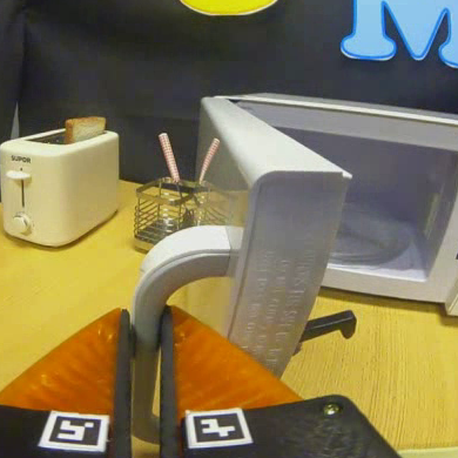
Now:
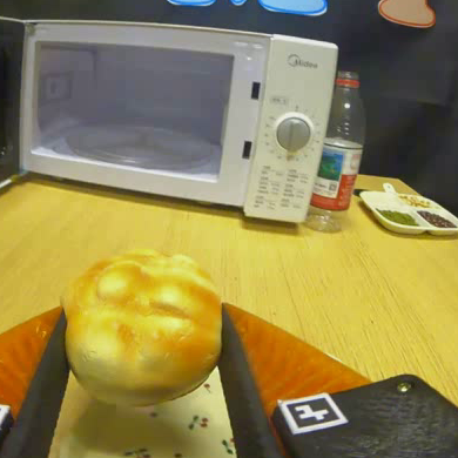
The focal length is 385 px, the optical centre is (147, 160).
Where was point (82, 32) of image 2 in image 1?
[304, 114]
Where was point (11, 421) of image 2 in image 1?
on the gripper
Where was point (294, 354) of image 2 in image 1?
on the gripper
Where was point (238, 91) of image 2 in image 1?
out of view
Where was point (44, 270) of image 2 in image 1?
hidden
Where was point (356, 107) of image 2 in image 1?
out of view
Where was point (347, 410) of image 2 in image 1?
on the gripper
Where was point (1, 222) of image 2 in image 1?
hidden
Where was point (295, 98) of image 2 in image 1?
out of view
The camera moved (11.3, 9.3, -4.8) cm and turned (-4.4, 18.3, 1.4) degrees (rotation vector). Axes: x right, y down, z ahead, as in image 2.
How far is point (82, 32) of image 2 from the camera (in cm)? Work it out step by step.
Match in image 1: (304, 114)
Lens distortion: too large to triangulate
Depth by eye ≈ 43.5 cm
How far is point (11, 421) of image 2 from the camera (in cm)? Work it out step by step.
Match in image 1: it moves with the camera, so can't triangulate
Depth by eye ≈ 6.4 cm
